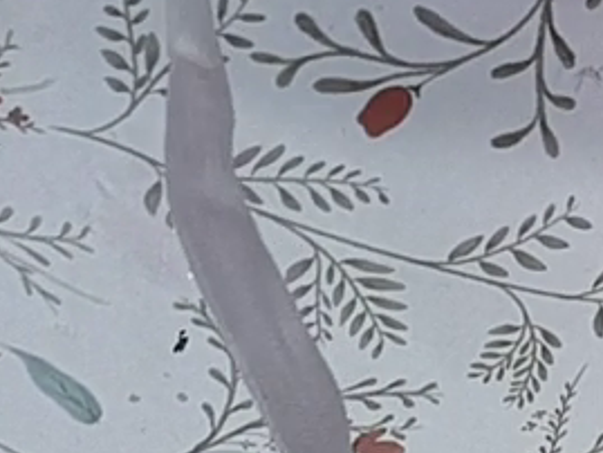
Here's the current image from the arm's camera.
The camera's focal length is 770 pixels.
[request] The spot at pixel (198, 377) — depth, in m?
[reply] 0.165 metres
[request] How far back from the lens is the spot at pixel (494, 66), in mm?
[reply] 131 millimetres
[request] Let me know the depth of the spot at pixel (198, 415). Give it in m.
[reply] 0.169 metres
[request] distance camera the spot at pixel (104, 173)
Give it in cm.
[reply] 14.6 centimetres
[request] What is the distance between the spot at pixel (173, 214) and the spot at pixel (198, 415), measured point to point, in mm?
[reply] 50 millimetres
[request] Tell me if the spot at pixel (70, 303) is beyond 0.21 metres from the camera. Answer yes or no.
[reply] no
